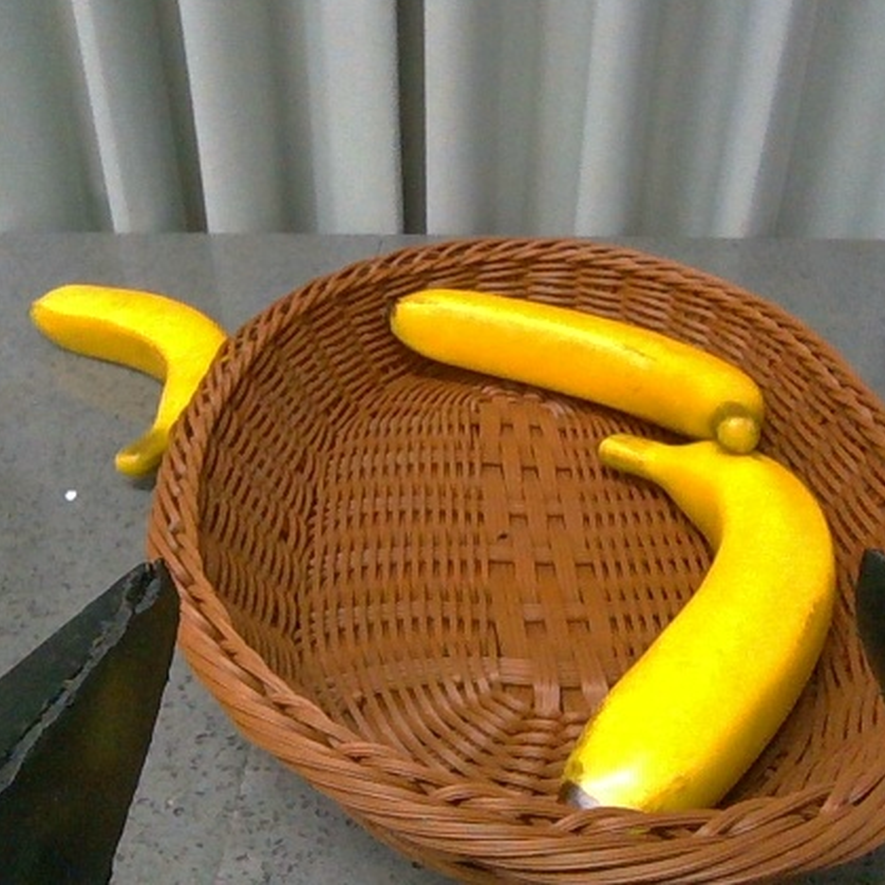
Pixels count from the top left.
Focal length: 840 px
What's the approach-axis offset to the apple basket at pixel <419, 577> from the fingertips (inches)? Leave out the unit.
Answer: 6.2
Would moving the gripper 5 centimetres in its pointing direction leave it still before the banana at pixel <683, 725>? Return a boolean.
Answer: true
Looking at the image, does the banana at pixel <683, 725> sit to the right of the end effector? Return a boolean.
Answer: true
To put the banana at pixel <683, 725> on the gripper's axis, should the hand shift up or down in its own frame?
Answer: down
